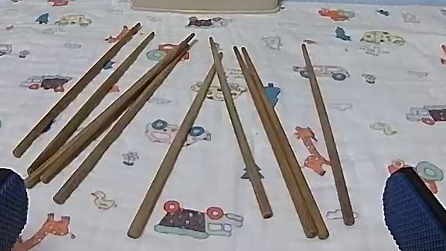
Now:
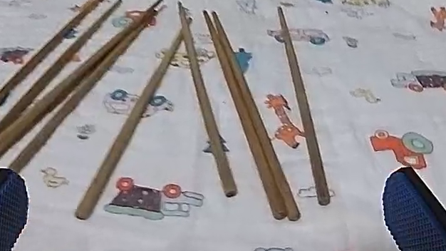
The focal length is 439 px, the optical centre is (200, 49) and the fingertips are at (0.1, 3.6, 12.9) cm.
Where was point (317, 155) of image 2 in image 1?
[342, 182]
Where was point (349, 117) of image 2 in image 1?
[369, 147]
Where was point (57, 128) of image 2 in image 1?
[103, 155]
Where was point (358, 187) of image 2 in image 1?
[378, 210]
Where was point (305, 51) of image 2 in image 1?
[328, 87]
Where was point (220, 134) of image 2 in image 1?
[255, 162]
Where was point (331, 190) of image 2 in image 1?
[355, 212]
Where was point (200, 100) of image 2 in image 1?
[235, 131]
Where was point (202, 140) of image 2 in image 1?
[239, 168]
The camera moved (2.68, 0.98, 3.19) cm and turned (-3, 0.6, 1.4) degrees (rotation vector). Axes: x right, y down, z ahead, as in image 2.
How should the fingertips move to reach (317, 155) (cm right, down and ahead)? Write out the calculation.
Match in image 1: (342, 182)
Lens distortion: too large to triangulate
Depth by eye ≈ 27.6 cm
Right of the camera ≈ 7.7 cm
Down from the camera ≈ 7.0 cm
Offset = (right, down, depth) - fingertips = (7.7, 7.0, 27.6) - (0.1, 3.6, 12.9) = (7.6, 3.4, 14.7) cm
Between the fingers? no
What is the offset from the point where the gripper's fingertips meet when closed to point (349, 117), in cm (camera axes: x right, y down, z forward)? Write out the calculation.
Match in image 1: (369, 147)
Lens distortion: too large to triangulate
Depth by eye ≈ 30.6 cm
Right of the camera ≈ 10.9 cm
Down from the camera ≈ 5.0 cm
Offset = (right, down, depth) - fingertips = (10.9, 5.0, 30.6) - (0.1, 3.6, 12.9) = (10.8, 1.4, 17.7) cm
Between the fingers? no
